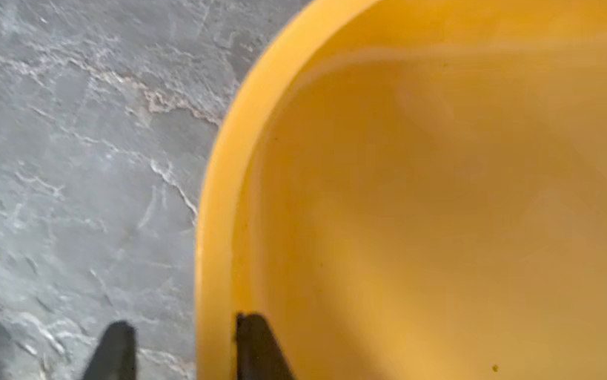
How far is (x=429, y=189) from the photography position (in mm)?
153

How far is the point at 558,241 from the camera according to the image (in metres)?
0.163

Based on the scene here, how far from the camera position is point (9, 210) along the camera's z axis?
0.134 m

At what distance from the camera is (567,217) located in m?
0.162

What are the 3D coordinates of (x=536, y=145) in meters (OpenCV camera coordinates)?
(0.062, -0.013, 0.157)

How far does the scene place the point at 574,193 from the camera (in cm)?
16.2

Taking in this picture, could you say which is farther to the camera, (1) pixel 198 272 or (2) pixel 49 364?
(2) pixel 49 364

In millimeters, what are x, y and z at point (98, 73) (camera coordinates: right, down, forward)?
(-58, -30, 132)

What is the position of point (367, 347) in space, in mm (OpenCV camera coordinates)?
(15, 38, 155)

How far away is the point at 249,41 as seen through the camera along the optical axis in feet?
0.460

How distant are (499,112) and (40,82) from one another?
5.10 inches

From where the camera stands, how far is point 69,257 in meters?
0.140

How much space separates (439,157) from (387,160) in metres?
0.014

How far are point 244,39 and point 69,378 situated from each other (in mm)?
106

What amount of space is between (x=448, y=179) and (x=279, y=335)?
0.202ft

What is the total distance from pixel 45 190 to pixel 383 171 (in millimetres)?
96

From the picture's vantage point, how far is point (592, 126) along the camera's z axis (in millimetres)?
159

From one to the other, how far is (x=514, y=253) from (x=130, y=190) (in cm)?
10.8

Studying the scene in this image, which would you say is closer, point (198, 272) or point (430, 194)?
point (198, 272)

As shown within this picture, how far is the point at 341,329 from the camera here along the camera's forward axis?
15.3 cm
